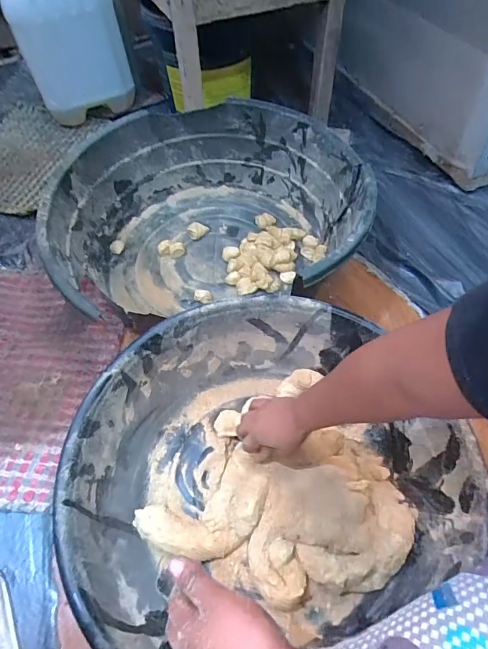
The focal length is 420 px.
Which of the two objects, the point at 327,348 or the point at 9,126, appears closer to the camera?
the point at 327,348

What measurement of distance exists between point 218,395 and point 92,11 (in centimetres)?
105.7

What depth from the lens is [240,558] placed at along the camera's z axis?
24.84 inches

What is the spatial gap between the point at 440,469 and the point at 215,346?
410 mm

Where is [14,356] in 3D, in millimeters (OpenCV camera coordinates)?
(-473, 65, 857)

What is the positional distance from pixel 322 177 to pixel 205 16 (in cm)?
42.5

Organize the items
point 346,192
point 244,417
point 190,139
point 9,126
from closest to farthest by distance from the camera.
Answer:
point 244,417
point 346,192
point 190,139
point 9,126

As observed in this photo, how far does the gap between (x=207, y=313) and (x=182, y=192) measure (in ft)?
1.780

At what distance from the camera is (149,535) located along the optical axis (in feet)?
2.076

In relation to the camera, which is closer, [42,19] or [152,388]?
[152,388]

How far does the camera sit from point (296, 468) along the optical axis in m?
0.672

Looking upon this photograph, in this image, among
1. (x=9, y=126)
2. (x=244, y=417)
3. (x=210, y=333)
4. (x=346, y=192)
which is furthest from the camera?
(x=9, y=126)

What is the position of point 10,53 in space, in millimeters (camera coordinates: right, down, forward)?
(-885, -1028, 1578)

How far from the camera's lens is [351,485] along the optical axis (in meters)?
0.659

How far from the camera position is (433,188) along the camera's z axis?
109.8 centimetres

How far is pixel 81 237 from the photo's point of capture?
3.057ft

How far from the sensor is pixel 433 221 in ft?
3.363

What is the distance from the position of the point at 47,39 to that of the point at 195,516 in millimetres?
1248

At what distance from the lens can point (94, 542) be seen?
0.550m

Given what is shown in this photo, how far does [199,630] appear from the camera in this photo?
0.970ft

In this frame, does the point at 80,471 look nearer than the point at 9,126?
Yes

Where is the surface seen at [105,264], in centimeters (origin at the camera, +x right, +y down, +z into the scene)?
(-33.3, -14.6, 100.2)

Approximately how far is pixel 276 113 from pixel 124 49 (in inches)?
25.60
